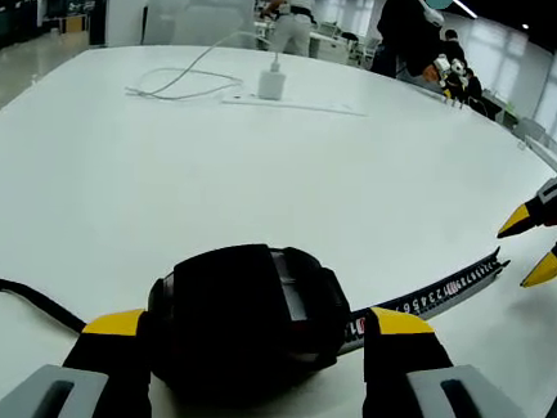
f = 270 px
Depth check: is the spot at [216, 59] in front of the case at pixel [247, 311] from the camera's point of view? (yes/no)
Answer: No.
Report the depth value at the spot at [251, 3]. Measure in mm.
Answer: Somewhere near 871 mm.
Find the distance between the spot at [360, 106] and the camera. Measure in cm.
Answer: 56.9 cm, roughly.
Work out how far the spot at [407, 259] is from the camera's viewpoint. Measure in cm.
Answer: It's 22.8 cm away.
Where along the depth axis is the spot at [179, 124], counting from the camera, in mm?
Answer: I'd estimate 335 mm.
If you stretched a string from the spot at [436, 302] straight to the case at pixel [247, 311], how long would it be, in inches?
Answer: Around 6.9 in.
